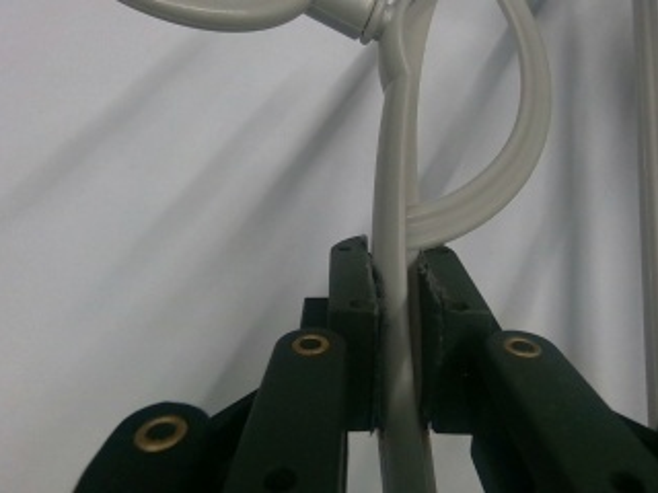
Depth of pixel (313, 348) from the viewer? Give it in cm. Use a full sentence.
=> Pixel (313, 348) sits 7.1 cm from the camera.
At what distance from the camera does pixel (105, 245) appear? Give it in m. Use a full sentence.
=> Measured from the camera, pixel (105, 245) is 0.180 m away.
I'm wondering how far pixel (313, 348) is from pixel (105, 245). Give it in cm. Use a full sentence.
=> Pixel (313, 348) lies at a distance from pixel (105, 245) of about 14.0 cm.
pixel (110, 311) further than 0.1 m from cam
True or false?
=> true
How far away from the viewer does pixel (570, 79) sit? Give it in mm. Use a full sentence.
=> From where the picture was taken, pixel (570, 79) is about 213 mm away.
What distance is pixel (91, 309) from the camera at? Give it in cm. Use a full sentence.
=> From where the picture was taken, pixel (91, 309) is about 16.8 cm away.
